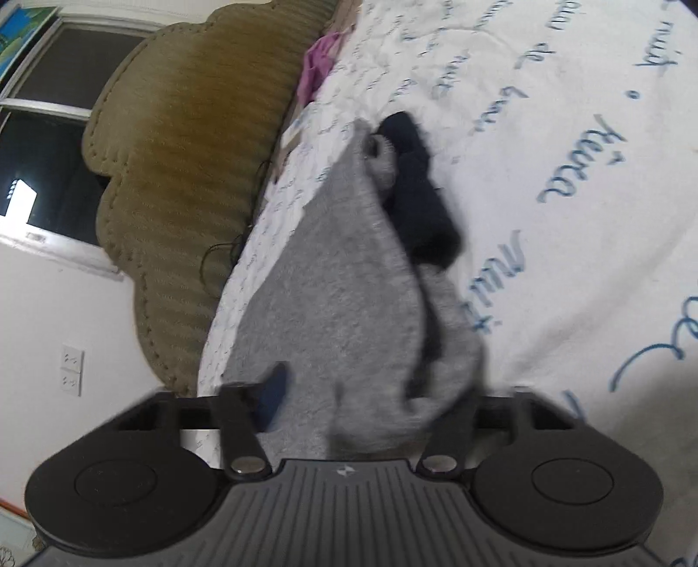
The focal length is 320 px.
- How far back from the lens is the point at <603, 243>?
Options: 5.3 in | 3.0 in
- 3.0 in
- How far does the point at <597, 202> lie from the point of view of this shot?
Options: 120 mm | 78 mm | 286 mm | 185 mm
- 78 mm
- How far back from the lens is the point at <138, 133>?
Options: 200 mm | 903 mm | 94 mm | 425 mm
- 903 mm
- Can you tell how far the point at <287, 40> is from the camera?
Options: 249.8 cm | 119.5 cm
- 119.5 cm
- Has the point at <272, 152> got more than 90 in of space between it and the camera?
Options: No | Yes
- No
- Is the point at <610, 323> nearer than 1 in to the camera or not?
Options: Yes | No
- No
